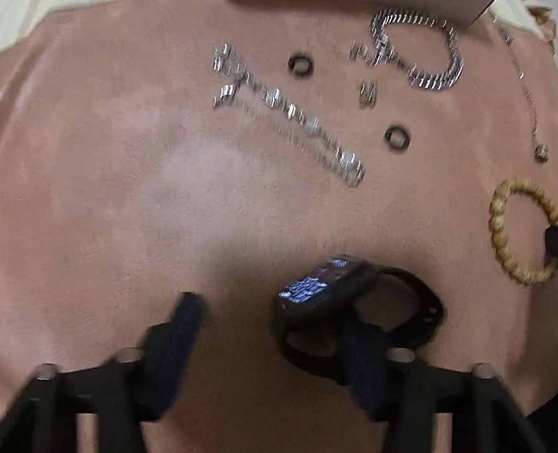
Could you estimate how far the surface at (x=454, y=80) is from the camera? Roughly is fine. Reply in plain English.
The surface at (x=454, y=80) has a depth from the camera of 0.14 m.
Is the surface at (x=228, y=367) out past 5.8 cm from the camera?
Yes
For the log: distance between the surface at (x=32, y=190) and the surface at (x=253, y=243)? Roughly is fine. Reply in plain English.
distance from the surface at (x=32, y=190) to the surface at (x=253, y=243) is roughly 0.13 m
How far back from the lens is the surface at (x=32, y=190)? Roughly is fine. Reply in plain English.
Relative to the camera, the surface at (x=32, y=190) sits at a depth of 0.12 m.
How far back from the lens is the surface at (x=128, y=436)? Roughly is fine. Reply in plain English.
The surface at (x=128, y=436) lies at roughly 0.05 m from the camera.
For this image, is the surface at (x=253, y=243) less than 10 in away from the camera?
Yes
